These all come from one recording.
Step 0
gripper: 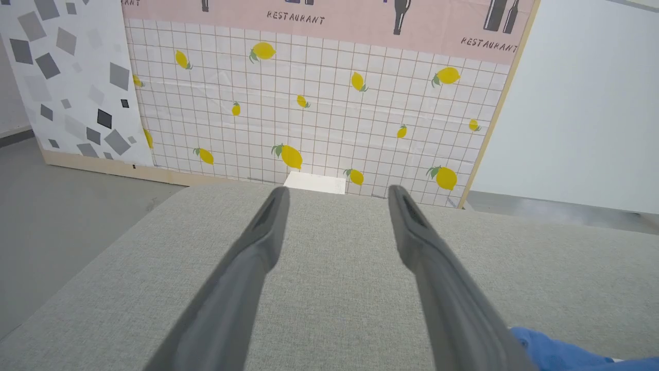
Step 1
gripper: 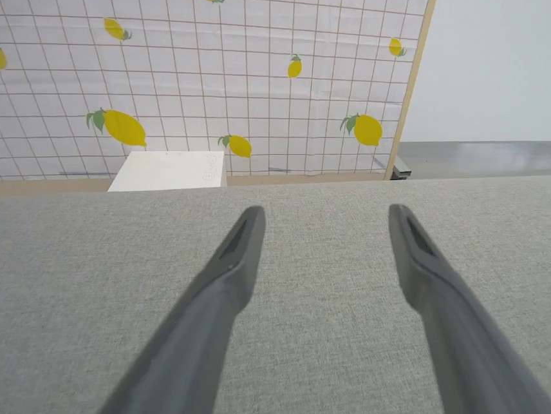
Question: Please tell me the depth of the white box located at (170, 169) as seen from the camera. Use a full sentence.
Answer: Along the camera's viewing axis, the white box located at (170, 169) is 0.750 m out.

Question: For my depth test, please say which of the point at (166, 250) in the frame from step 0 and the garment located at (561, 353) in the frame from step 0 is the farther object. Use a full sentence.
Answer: Given the point at (166, 250) in the frame from step 0 and the garment located at (561, 353) in the frame from step 0, the farther one from the lens is the point at (166, 250) in the frame from step 0.

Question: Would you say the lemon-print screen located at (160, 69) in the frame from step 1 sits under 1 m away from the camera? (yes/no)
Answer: yes

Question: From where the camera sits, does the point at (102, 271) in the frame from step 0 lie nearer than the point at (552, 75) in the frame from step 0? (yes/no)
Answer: yes

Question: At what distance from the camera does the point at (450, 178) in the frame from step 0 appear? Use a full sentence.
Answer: The camera's distance to the point at (450, 178) in the frame from step 0 comes out to 0.948 m.

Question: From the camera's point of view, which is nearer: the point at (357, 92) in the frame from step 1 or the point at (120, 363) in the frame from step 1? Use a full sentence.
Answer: From the camera's viewpoint, the closer of the point at (357, 92) in the frame from step 1 and the point at (120, 363) in the frame from step 1 is the point at (120, 363) in the frame from step 1.

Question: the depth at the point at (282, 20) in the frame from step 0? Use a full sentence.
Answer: In camera coordinates, the point at (282, 20) in the frame from step 0 has a depth of 0.761 m.

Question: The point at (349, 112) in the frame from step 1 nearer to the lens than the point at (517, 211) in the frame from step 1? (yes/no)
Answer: no

